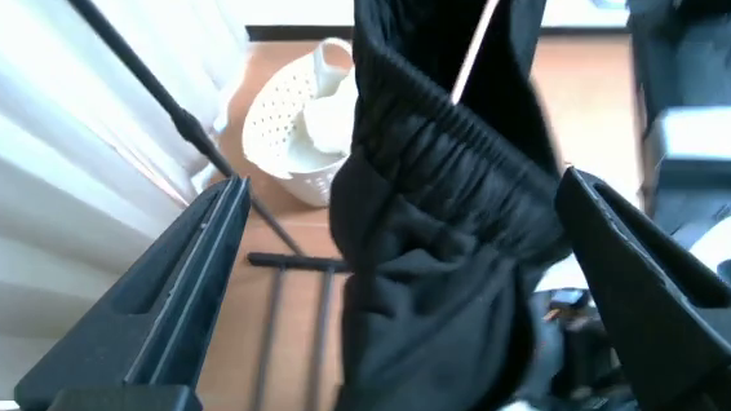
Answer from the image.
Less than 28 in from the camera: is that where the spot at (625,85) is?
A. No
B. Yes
A
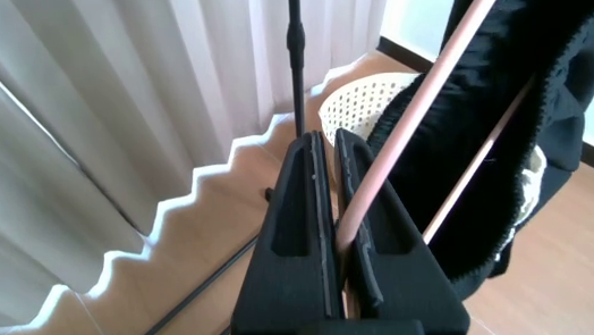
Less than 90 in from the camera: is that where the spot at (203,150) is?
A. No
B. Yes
B
